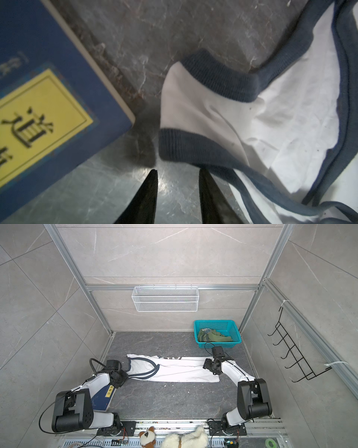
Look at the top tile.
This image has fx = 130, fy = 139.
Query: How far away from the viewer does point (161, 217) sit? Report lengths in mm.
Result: Approximately 116 millimetres.
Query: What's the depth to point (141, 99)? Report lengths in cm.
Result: Estimated at 8.8 centimetres.
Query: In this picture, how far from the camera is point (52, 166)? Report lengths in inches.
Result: Close to 2.7 inches.
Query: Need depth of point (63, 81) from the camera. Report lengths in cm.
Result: Looks like 6.2 centimetres.
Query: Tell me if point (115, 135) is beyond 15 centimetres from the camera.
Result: nope
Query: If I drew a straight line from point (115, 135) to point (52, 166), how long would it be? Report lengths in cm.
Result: Around 3.6 centimetres, point to point.
